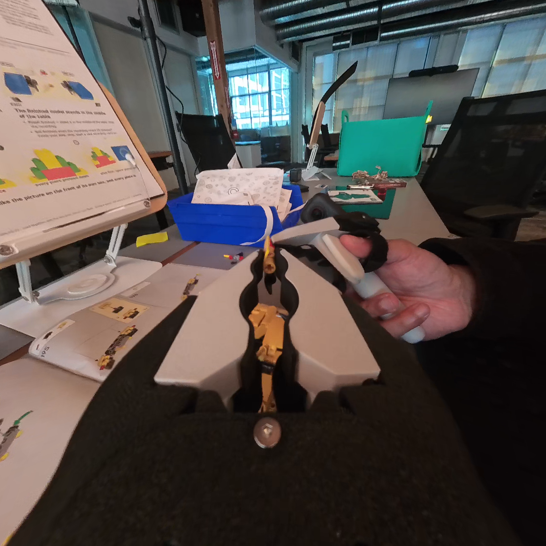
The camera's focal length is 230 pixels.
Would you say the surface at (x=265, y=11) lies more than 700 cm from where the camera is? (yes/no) no
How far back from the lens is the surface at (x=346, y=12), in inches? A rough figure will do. The depth is 168 in.
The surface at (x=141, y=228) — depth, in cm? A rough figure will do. 270 cm.
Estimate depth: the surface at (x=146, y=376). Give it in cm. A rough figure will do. Its depth is about 6 cm.
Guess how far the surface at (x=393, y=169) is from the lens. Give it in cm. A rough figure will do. Its depth is about 117 cm.
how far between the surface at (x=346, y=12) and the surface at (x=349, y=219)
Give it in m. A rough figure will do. That's roughly 6.44 m.
